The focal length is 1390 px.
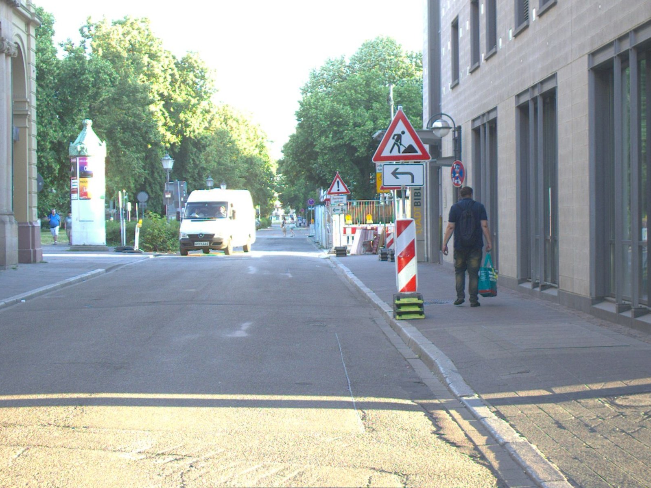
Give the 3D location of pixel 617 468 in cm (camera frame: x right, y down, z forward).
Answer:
(176, 134, 840)

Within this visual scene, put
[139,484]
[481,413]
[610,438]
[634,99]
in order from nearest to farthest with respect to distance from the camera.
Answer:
[139,484] < [610,438] < [481,413] < [634,99]

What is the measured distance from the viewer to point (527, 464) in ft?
28.8

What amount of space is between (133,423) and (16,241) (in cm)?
2582

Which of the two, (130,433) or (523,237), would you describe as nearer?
(130,433)

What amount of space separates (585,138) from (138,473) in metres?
12.5

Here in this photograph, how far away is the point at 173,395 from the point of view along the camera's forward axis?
39.0 feet

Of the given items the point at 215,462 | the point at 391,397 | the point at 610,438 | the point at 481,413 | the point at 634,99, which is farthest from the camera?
the point at 634,99

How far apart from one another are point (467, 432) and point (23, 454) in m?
3.22

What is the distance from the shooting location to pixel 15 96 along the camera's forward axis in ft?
117

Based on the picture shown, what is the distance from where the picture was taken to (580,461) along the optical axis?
8735 millimetres

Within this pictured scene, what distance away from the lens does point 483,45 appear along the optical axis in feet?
99.6

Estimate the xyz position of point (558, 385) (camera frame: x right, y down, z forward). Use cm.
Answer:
(203, 123, 1218)

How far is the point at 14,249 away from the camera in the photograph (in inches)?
1394

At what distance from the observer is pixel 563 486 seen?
313 inches

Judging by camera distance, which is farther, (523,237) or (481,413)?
(523,237)

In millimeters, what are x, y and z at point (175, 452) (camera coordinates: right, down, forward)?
(-975, 1348, 9076)

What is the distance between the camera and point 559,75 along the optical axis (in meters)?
21.4

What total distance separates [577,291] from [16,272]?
17972 mm

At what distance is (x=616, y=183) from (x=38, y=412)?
9.77m

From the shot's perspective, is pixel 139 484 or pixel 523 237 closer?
pixel 139 484

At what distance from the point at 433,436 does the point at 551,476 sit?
1.91 meters

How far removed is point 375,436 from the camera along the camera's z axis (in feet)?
32.7
